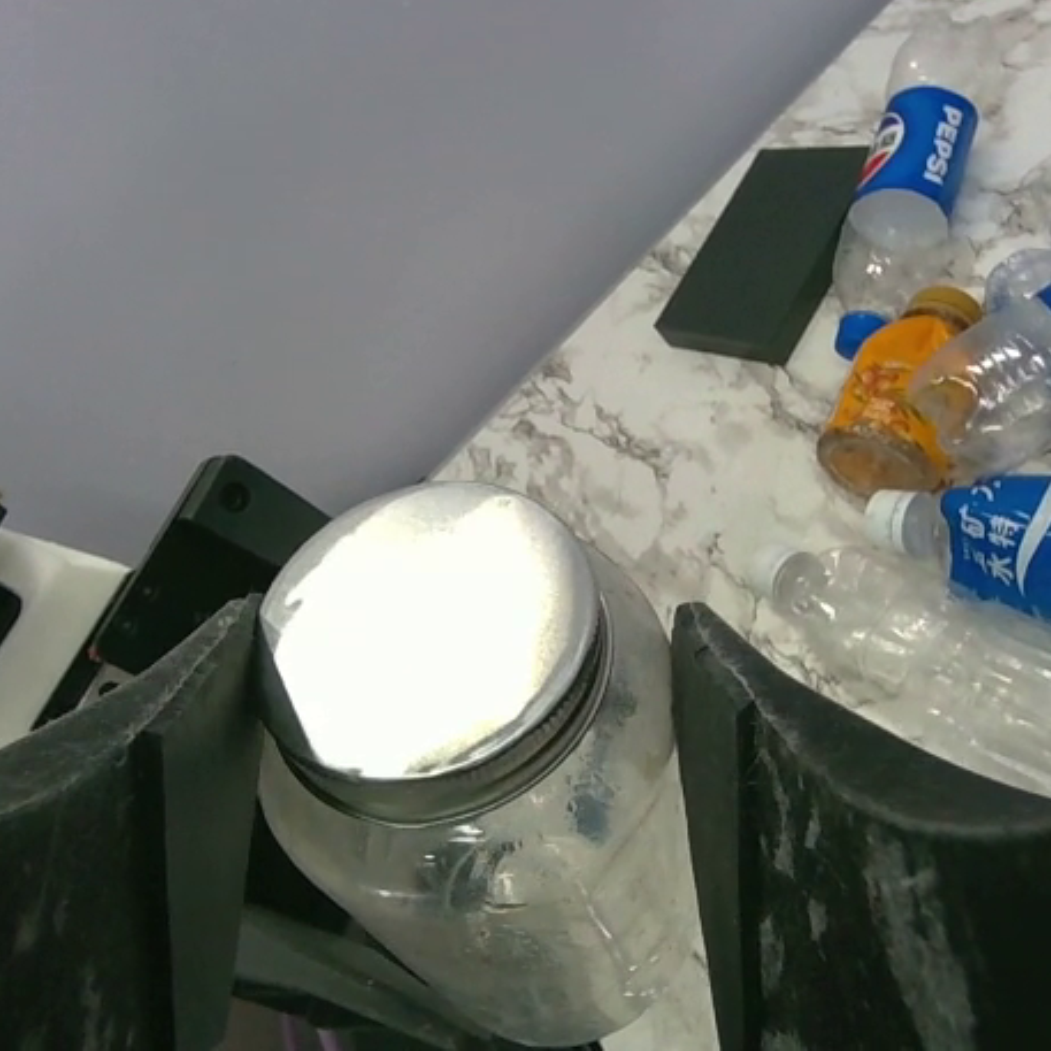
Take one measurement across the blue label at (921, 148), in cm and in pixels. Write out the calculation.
Real size ≈ 5.5 cm
Edge pixels: (874, 135), (965, 161)
Apparent size = √((965 - 874)² + (161 - 135)²) = 95 px
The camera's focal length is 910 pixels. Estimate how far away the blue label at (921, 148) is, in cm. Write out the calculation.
Distance = focal length × real size / apparent size = 910 × 5.5 / 95 = 52.7 cm
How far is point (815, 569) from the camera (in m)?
0.47
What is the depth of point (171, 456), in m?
0.70
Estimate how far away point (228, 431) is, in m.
0.71
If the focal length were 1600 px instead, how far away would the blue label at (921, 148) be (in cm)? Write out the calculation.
Distance = focal length × real size / apparent size = 1600 × 5.5 / 95 = 92.6 cm
